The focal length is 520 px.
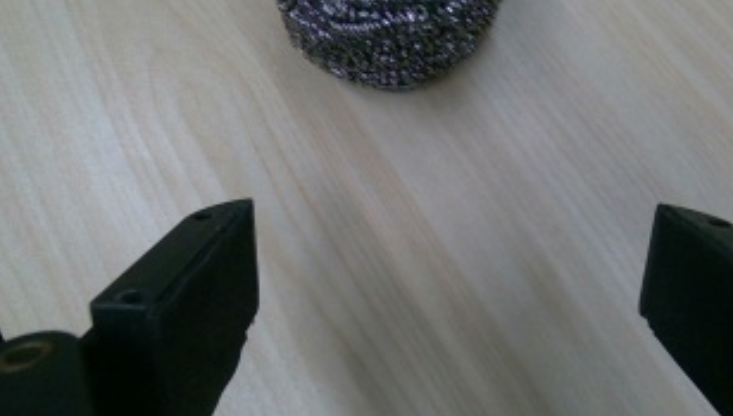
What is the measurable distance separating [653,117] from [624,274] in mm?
43

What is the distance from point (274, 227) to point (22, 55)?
8.9 cm

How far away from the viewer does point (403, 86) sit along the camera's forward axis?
13.5 cm

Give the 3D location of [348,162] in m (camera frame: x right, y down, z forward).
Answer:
(-0.005, -0.012, 0.138)

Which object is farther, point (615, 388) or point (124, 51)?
point (124, 51)

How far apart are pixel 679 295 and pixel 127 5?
0.512 ft

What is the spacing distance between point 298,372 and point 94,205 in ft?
0.231

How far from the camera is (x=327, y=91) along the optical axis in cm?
14.2

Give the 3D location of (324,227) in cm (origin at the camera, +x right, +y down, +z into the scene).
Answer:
(-1.1, 0.5, 13.6)

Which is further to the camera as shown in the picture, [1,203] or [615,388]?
[1,203]

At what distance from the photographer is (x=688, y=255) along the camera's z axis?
79 mm

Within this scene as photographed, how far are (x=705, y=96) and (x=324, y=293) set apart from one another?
0.374 feet

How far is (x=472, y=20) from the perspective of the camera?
0.109 metres

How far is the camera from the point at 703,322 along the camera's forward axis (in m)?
0.076

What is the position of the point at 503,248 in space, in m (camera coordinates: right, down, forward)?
(0.035, 0.010, 0.131)

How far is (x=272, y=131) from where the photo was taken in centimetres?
14.1

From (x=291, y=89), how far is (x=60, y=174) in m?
0.066

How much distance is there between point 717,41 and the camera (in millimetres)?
134

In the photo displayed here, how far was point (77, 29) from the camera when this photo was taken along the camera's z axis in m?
0.151

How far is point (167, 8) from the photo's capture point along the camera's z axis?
5.88 inches

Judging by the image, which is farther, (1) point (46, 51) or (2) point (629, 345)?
(1) point (46, 51)
